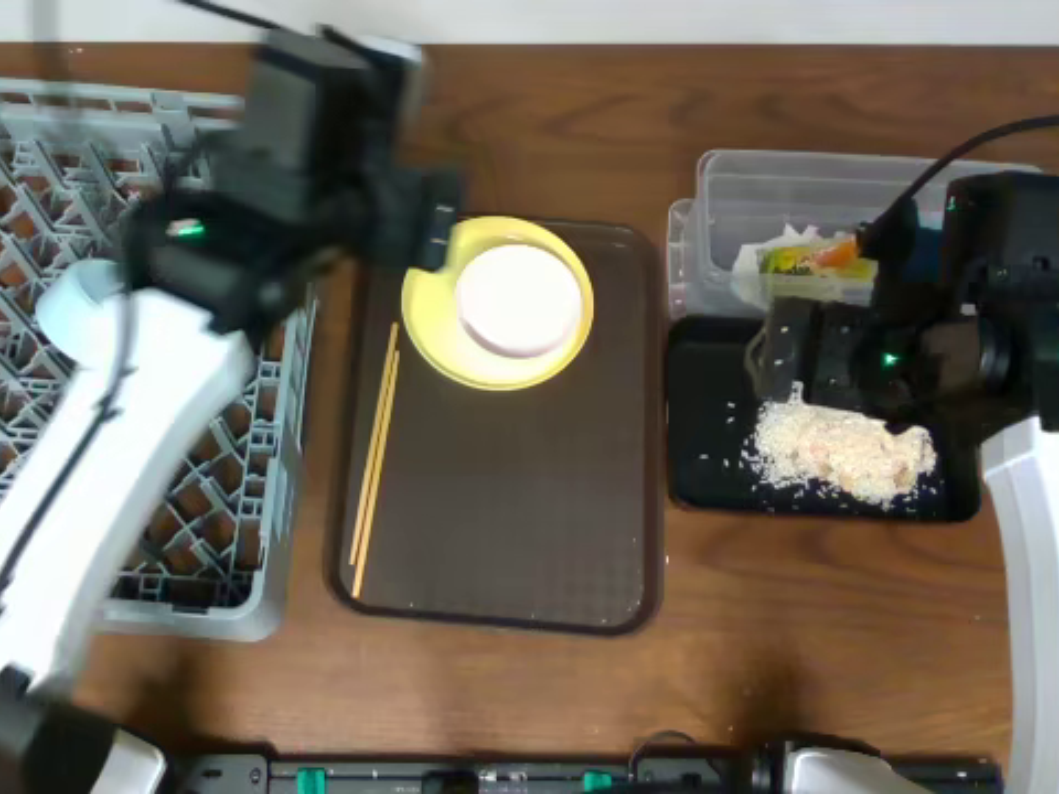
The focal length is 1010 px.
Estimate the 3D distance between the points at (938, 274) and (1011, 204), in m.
0.056
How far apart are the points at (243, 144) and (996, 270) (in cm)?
38.0
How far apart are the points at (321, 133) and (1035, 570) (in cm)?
38.1
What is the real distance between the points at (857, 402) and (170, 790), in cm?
52.3
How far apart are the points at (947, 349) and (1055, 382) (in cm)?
5.7
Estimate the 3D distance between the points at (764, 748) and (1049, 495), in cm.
36.1
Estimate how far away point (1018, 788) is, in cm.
42.2
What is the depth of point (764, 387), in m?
0.646
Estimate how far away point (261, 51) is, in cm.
47.3
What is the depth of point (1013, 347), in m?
0.455
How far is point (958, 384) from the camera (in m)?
0.476
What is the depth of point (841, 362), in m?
0.622
